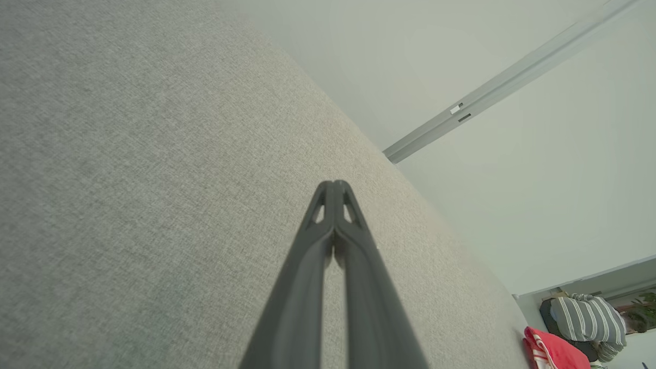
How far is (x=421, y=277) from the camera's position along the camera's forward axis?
0.308 m

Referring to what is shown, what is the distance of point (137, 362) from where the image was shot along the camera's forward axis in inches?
4.45

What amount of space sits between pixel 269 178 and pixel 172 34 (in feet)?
0.496

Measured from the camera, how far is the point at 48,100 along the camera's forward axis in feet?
0.422

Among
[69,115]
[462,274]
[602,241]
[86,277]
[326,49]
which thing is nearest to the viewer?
[86,277]

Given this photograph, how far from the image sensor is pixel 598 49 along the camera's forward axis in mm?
494

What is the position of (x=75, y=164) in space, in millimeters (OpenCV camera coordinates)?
(-126, -10, 126)

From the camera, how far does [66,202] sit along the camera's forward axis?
117 mm

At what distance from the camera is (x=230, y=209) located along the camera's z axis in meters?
0.175

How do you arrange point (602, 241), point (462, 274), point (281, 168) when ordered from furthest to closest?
point (602, 241) → point (462, 274) → point (281, 168)

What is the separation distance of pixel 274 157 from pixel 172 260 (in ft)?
0.381

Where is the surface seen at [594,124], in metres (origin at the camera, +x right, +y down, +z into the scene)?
(0.623, -0.140, 0.591)

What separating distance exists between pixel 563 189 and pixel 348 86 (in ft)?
2.175

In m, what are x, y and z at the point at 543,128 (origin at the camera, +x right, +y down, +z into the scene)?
(0.522, -0.136, 0.623)

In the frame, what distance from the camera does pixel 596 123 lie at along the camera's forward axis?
0.589m

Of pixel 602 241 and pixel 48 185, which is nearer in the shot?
pixel 48 185

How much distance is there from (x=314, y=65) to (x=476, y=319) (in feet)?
1.964

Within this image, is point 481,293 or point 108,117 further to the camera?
point 481,293

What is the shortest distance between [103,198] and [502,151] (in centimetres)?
80.6

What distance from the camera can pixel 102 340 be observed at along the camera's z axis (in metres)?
0.108

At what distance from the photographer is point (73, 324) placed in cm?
10.4

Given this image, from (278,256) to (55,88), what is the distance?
0.162 meters

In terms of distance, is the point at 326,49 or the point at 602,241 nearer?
the point at 326,49
